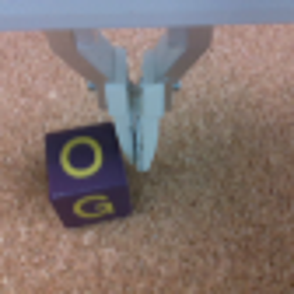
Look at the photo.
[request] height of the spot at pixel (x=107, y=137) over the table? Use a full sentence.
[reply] The spot at pixel (x=107, y=137) is 3 cm above the table.
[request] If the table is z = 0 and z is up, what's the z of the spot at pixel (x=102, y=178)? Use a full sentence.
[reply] The spot at pixel (x=102, y=178) is 3 cm above the table.
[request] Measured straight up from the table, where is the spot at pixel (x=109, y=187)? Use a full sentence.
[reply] Relative to the table, the height of the spot at pixel (x=109, y=187) is 3 cm.
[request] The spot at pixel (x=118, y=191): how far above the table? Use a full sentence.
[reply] Measured up from the table, the spot at pixel (x=118, y=191) is at 3 cm.
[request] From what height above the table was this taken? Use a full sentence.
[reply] The camera is 18 cm above the table.
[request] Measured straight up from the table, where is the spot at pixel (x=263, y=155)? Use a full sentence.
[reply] Measured up from the table, the spot at pixel (x=263, y=155) is at 0 cm.
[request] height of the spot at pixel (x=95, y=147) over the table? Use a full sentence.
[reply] The spot at pixel (x=95, y=147) is 3 cm above the table.
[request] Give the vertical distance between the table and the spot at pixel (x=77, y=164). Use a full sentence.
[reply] Measured up from the table, the spot at pixel (x=77, y=164) is at 3 cm.
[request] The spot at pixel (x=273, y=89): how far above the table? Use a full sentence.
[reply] Relative to the table, the height of the spot at pixel (x=273, y=89) is 0 cm.
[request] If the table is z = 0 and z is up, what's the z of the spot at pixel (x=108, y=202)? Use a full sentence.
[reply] Measured up from the table, the spot at pixel (x=108, y=202) is at 2 cm.
